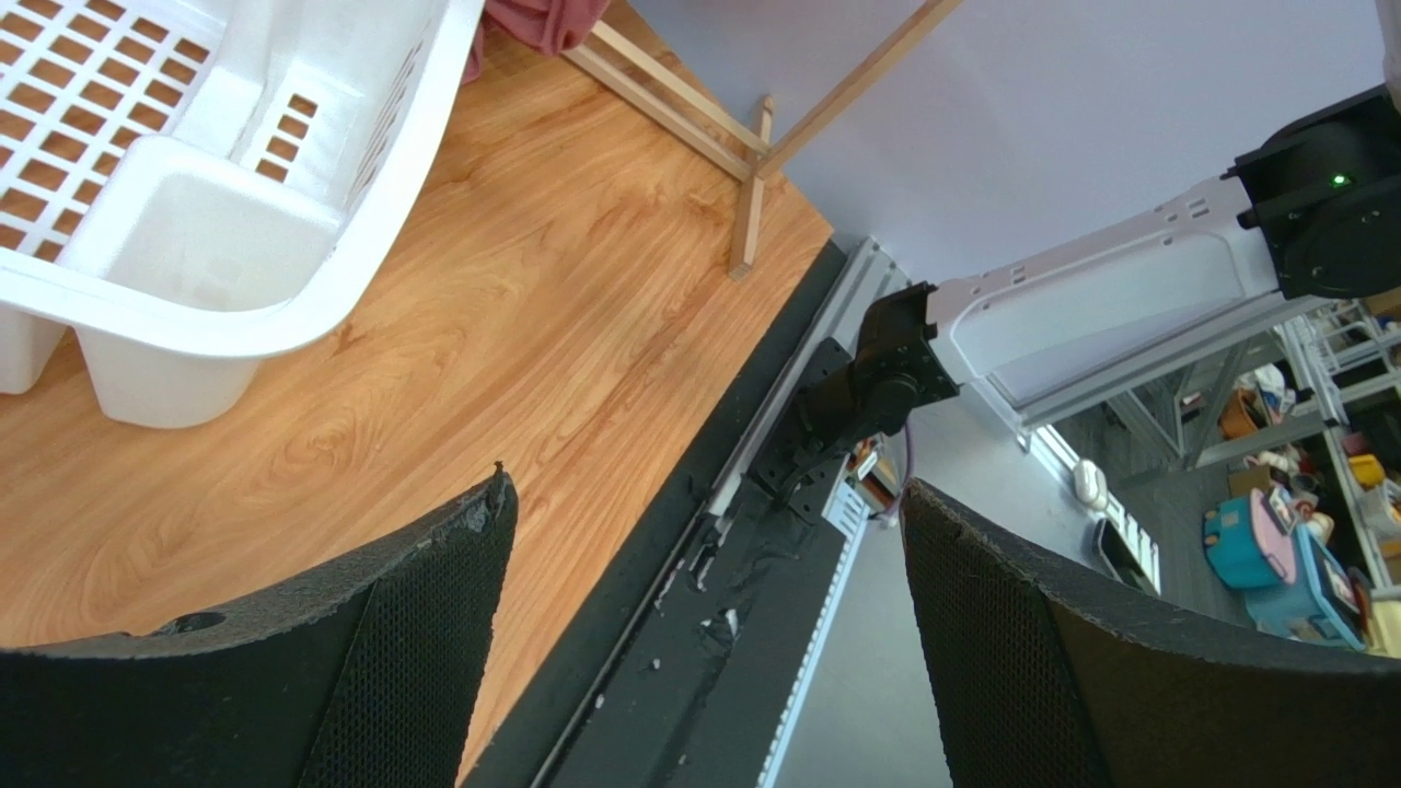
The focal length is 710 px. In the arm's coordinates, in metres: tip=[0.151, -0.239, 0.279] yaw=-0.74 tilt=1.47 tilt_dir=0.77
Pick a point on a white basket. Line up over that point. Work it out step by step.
White basket: at (241, 116)
Going straight down, the gripper lands at: (381, 691)
Error right in the picture ≈ -0.153 m
Error up in the picture ≈ 0.265 m
Picture right, in the arm's axes = (cos(yaw), sin(yaw)) = (cos(-0.74), sin(-0.74)) = (0.738, -0.674)
Picture up, in the arm's axes = (-sin(yaw), cos(yaw)) = (0.674, 0.738)
Move = error right × picture right + error up × picture up = -0.153 × (0.738, -0.674) + 0.265 × (0.674, 0.738) = (0.066, 0.299) m
New position = tip + move = (0.151, -0.239) + (0.066, 0.299) = (0.217, 0.060) m
Length of the move = √(0.066² + 0.299²) = 0.306 m
Lined up already (within 0.02 m)? 0.306 ≥ 0.02, so no
